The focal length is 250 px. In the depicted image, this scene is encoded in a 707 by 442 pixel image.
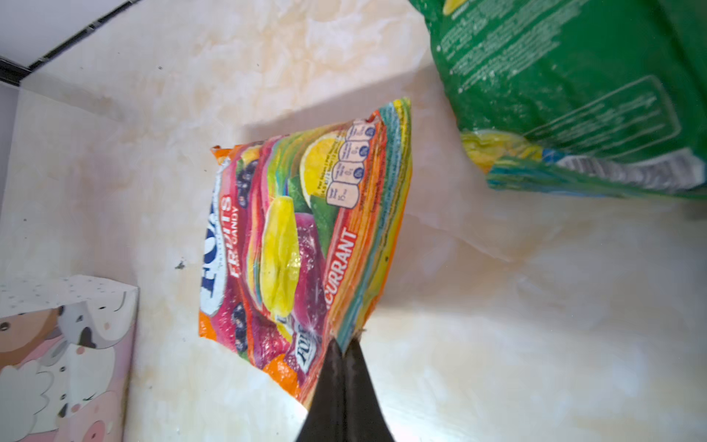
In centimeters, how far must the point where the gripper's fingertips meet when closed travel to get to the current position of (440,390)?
6.8

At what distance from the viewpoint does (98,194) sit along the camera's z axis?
0.303 meters

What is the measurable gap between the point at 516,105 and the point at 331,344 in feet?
0.382

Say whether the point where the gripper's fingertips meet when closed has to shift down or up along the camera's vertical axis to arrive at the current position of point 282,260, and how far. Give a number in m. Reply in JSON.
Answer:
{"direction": "up", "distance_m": 0.031}

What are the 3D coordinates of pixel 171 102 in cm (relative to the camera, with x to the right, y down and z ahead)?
(-17.9, -10.5, 25.5)

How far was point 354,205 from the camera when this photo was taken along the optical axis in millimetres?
92

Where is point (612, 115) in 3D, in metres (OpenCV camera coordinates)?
(0.093, -0.031, 0.085)

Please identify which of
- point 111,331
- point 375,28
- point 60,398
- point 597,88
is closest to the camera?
point 597,88

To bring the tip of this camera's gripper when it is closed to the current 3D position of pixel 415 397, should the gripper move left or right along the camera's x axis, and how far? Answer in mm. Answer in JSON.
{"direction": "right", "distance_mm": 37}

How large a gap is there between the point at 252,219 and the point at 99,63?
0.402 metres

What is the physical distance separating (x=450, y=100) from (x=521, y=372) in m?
0.127

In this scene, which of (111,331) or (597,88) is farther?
(111,331)

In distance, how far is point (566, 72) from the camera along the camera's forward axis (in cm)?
9.1

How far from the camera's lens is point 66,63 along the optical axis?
1.261 ft

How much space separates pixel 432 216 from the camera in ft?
0.450

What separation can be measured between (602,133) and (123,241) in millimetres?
386

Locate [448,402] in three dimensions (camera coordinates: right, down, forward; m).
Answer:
(0.053, 0.090, 0.126)

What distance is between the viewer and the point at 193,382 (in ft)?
0.676

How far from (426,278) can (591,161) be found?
3.22 inches

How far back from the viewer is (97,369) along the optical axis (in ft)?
0.704

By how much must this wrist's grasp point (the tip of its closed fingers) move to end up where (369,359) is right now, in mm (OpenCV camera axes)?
(14, 30, 50)

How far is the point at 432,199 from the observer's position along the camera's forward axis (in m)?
0.138

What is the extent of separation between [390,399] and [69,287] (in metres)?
0.296

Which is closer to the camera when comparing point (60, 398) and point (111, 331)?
point (60, 398)

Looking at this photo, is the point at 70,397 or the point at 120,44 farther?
the point at 120,44

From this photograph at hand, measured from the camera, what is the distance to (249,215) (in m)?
0.127

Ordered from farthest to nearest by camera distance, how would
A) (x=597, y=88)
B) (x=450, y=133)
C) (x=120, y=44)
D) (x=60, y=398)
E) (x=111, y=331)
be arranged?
(x=120, y=44) > (x=111, y=331) > (x=60, y=398) > (x=450, y=133) > (x=597, y=88)
